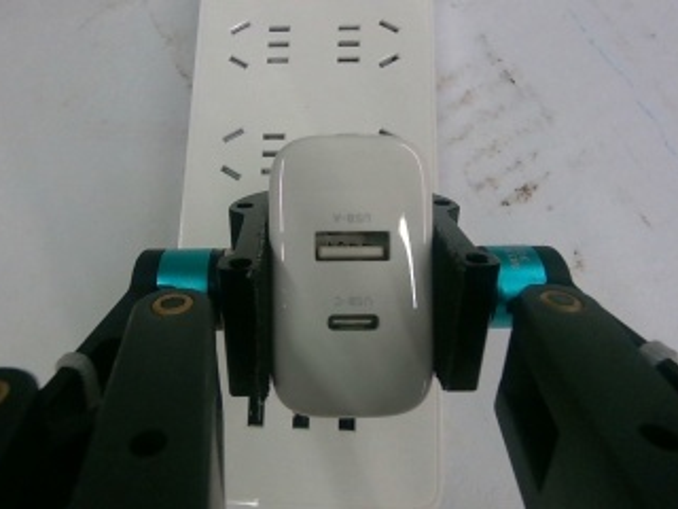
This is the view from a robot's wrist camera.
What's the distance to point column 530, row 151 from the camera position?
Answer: approximately 189 millimeters
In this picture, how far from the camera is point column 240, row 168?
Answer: approximately 156 millimeters
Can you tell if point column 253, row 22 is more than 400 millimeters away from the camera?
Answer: no
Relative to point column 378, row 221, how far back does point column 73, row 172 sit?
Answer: approximately 88 millimeters
